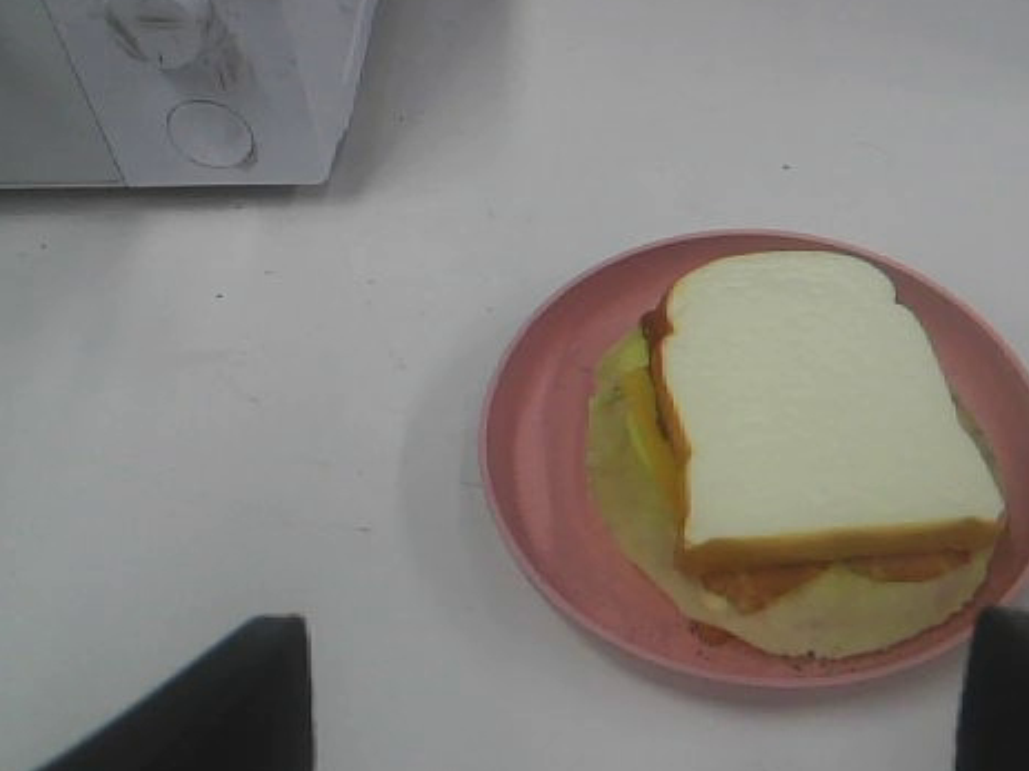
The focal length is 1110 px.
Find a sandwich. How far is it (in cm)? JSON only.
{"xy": [794, 478], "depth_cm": 36.8}
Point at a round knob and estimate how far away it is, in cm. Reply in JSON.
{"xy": [156, 3], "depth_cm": 42.2}
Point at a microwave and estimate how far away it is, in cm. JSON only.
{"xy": [112, 47], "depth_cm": 45.3}
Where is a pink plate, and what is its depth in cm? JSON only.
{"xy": [536, 407], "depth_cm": 43.6}
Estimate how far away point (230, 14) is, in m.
0.443
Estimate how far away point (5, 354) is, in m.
0.468
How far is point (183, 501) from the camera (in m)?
0.422
